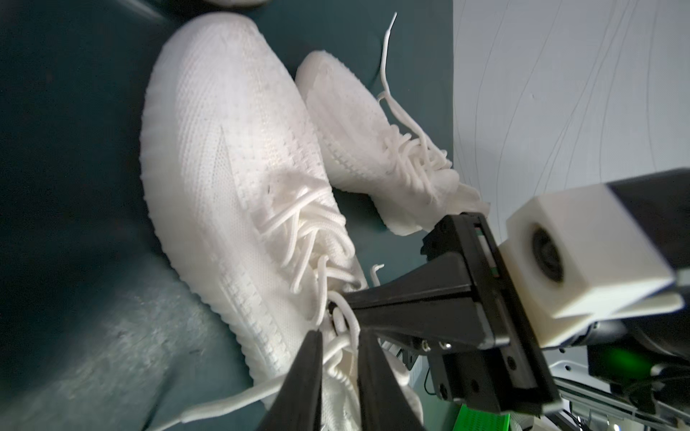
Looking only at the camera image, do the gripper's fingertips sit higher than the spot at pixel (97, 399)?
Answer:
Yes
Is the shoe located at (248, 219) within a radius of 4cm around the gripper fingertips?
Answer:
No
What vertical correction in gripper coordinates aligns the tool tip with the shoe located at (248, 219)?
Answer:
Up by 3.1cm
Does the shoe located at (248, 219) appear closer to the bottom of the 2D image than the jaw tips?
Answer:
No
